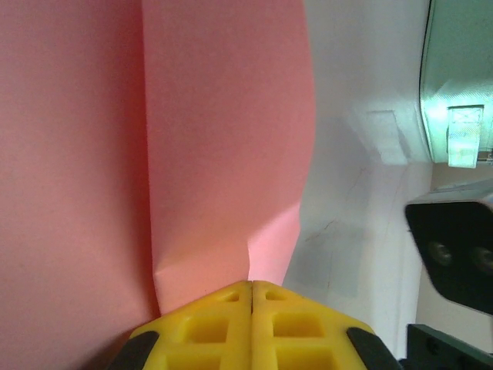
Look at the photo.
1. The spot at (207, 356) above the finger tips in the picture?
no
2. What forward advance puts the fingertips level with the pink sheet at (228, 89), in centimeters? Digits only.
1.6
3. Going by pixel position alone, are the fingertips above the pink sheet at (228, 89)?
no
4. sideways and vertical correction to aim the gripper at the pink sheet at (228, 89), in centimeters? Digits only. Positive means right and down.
(-0.7, -6.0)
